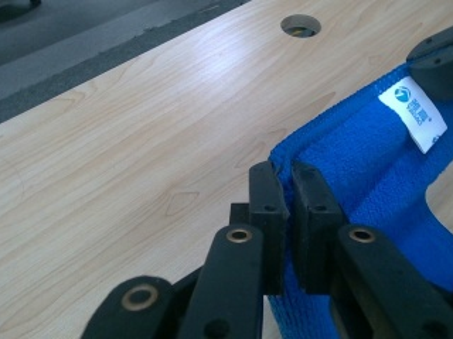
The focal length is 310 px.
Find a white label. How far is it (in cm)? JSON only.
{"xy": [406, 99], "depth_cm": 14.2}
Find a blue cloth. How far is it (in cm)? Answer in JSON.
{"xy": [354, 141], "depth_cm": 11.1}
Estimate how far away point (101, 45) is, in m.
1.295
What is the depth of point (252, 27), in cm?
37.4
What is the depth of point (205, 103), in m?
0.303
